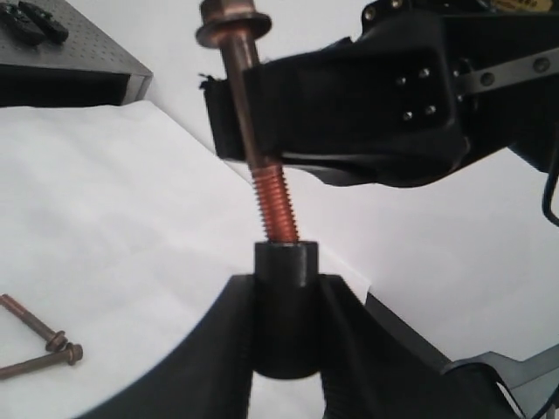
1. Can you measure the surface at (149,191) to the surface at (16,272), in m?
Best guess: 0.261 m.
2. Can you measure the surface at (137,368) to the surface at (310,195), in m?
Best guess: 0.490 m.
3. Can you measure the surface at (123,91) to the surface at (197,120), in m?
Best guess: 0.160 m.
4. Quick one: the surface at (310,195) or the surface at (137,368), which is farther out from the camera?
The surface at (310,195) sits farther back.
5. What's the distance from my viewpoint to the surface at (16,272), in m?
The surface at (16,272) sits about 0.443 m away.
6. Is the distance from the camera to the surface at (197,120) smaller than the distance from the camera to the surface at (177,250)? Write 1 for yes and 0 for no.
0
7. I need the depth offset of the surface at (123,91) relative to the surface at (149,191), please. [m]
Just about 0.214 m.
